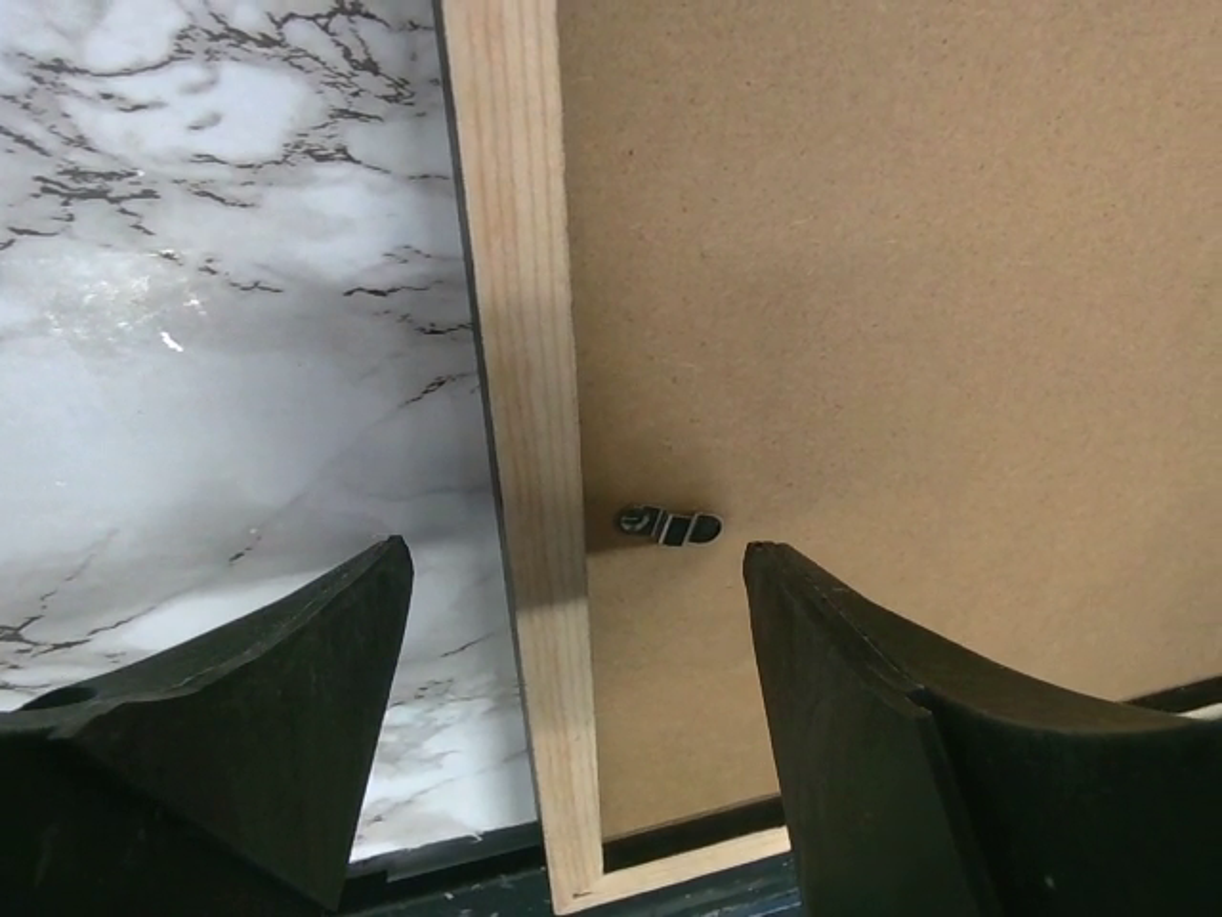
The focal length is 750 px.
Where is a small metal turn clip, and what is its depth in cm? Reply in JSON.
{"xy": [676, 530], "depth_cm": 15.8}
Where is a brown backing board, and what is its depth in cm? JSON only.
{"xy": [898, 253], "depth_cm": 14.1}
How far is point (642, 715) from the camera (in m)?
0.19
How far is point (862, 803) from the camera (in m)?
0.09
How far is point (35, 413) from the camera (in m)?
0.12
